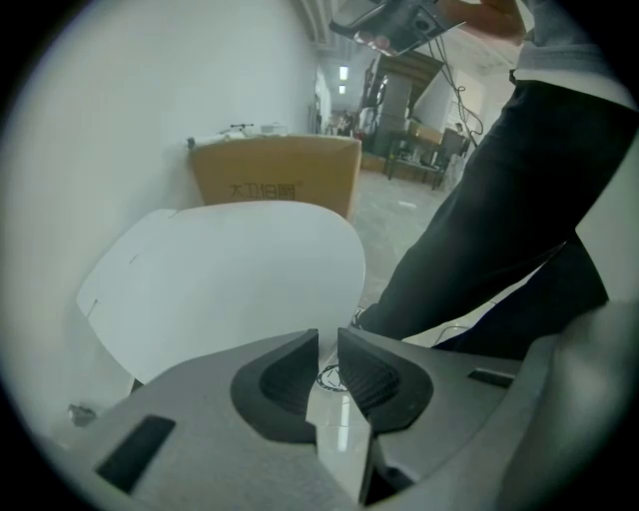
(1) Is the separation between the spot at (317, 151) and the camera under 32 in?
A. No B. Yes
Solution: B.
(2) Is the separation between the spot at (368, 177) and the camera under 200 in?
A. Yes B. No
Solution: A.
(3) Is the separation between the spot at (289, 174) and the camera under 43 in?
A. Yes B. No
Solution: A.
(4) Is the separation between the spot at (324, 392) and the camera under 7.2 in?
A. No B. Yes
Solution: A.
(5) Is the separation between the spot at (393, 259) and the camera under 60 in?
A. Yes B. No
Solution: A.
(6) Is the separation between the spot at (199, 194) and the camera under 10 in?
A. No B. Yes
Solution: A.
